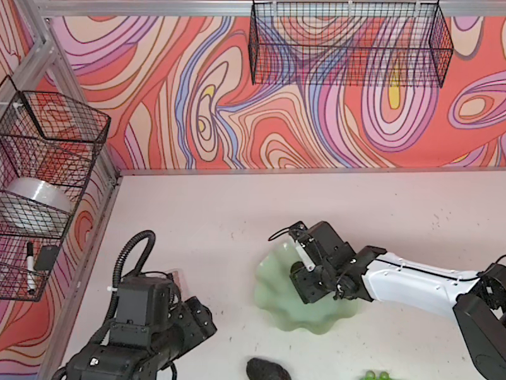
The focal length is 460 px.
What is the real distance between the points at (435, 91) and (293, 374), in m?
0.72
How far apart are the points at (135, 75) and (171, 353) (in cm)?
69.0
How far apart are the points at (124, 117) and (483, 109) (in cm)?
88.7
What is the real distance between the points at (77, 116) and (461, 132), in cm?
88.7
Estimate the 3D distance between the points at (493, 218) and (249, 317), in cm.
63.8
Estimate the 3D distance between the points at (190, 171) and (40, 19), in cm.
48.5
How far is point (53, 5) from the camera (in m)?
0.90
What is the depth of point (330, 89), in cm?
110.3
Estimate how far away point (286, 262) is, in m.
1.00
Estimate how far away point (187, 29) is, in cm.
97.9
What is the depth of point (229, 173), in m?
1.27
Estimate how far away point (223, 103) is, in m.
1.12
